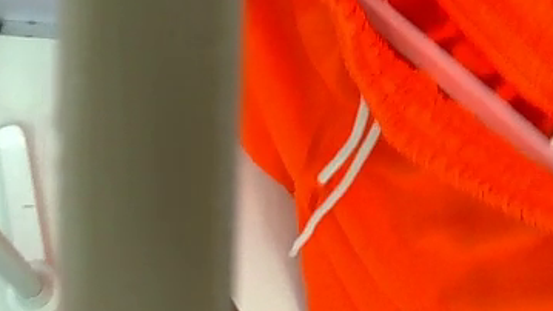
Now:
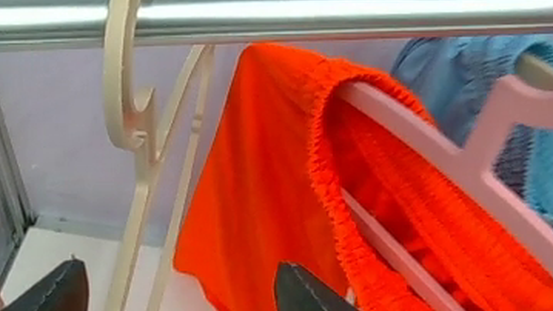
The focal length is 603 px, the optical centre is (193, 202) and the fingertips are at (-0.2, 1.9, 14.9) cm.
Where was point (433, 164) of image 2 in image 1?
out of view
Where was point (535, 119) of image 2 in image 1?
out of view
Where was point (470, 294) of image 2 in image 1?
[521, 88]
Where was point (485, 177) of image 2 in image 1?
out of view
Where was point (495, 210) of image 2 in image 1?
out of view
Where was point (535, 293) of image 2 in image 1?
out of view
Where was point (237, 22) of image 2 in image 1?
out of view
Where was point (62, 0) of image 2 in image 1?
out of view
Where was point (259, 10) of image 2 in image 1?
out of view
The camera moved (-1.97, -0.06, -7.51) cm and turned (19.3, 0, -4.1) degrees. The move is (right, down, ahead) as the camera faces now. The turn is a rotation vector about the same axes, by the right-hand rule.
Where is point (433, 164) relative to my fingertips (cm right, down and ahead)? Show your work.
Same point in image 1: out of view, so can't triangulate
Depth ≈ 32.0 cm
Right of the camera = (x − centre x) × depth / focal length = (433 − 193) × 32.0 / 603 = 12.7 cm
Down from the camera = (y − centre y) × depth / focal length = (164 − 202) × 32.0 / 603 = -2.0 cm
From the fingertips = (right, down, depth) − fingertips = (12.7, -2.0, 32.0) − (-0.2, 1.9, 14.9) = (12.9, -3.9, 17.1) cm
Would the fingertips close on that exact spot? no
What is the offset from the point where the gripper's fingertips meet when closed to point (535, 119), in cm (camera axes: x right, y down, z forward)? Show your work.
Same point in image 1: out of view, so can't triangulate
Depth ≈ 25.7 cm
Right of the camera ≈ 14.8 cm
Down from the camera ≈ -3.6 cm
From the fingertips = (right, down, depth) − fingertips = (14.8, -3.6, 25.7) − (-0.2, 1.9, 14.9) = (15.0, -5.5, 10.8) cm
Would the fingertips close on that exact spot? no
